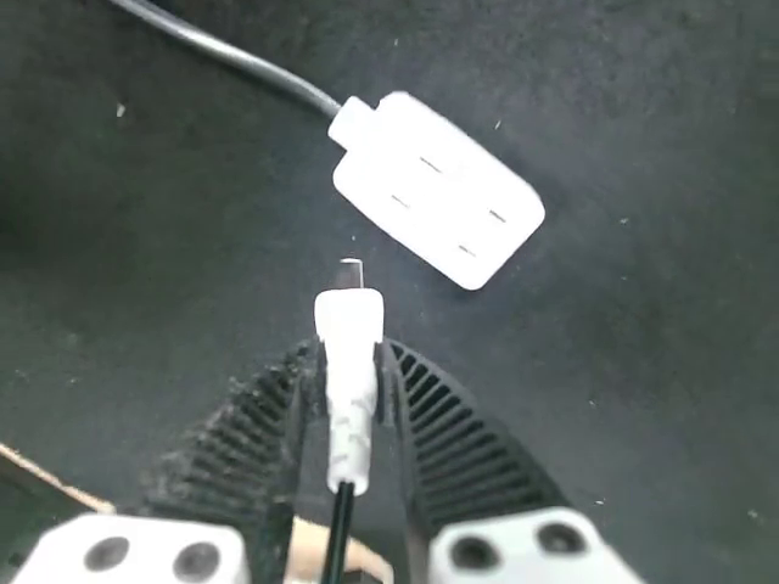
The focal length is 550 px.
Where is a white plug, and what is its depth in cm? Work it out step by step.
Pixel: (420, 179)
Edge pixels: (338, 113), (513, 253)
Size in the image = sqrt((513 - 338)^2 + (253 - 113)^2) = 224 px
Actual size: about 5.6 cm
Depth = focal length * actual size / size in the image = 550 * 5.6 / 224 = 13.8 cm
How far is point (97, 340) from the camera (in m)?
0.178
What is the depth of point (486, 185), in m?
0.134
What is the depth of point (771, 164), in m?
0.151
